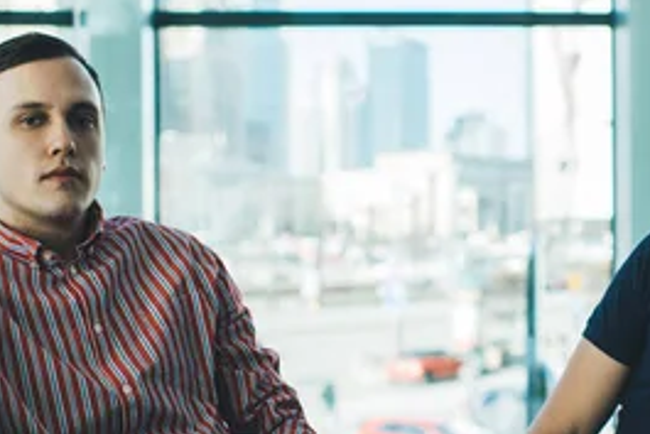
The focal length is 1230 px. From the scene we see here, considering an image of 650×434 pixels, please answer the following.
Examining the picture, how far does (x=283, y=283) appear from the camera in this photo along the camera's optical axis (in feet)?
11.8

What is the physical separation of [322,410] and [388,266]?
465mm

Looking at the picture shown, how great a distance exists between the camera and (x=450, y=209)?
3.62m

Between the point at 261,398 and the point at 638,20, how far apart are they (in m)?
1.93

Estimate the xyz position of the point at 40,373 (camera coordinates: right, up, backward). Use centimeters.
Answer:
(-39, -22, -173)

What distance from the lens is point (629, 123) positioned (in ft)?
11.1

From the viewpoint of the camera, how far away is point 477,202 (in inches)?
142

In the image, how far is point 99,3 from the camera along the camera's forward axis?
11.2ft

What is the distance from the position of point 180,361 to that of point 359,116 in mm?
1868

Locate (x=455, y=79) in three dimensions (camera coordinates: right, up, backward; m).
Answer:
(0.38, 0.40, -3.56)

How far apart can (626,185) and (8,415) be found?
2.15 meters

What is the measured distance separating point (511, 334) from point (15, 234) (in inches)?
79.6

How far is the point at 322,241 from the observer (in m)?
3.64

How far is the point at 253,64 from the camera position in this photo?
11.8 ft

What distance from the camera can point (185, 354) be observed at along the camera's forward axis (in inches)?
73.9

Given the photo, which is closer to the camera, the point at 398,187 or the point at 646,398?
the point at 646,398

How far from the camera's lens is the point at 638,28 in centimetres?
338

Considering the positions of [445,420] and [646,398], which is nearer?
[646,398]

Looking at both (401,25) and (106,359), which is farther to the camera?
(401,25)

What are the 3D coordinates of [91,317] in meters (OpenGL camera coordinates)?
(-0.33, -0.15, -1.81)

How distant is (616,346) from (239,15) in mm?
1977
